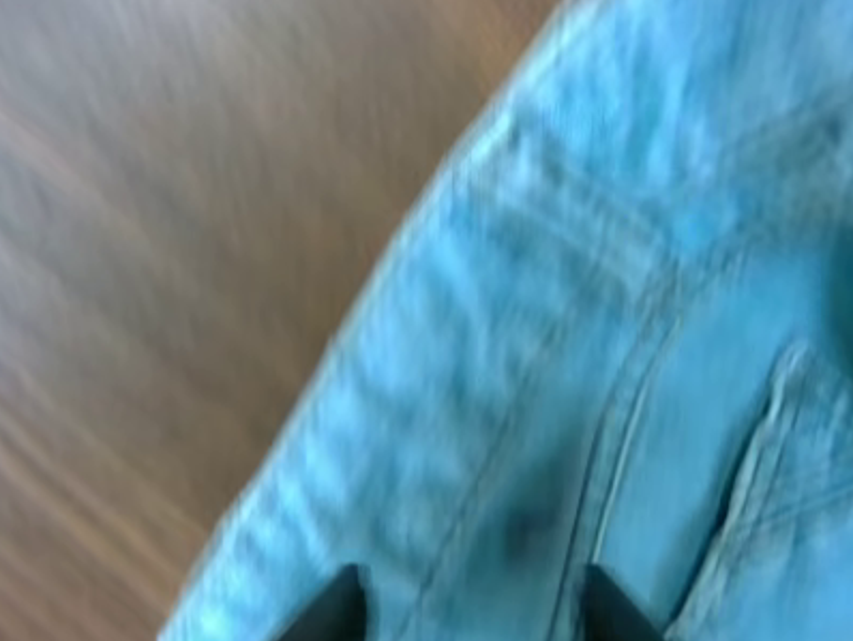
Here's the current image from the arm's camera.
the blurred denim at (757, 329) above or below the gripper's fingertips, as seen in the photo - Above.
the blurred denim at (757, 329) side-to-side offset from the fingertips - 7.6 centimetres right.
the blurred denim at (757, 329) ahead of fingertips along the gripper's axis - 10.1 centimetres.
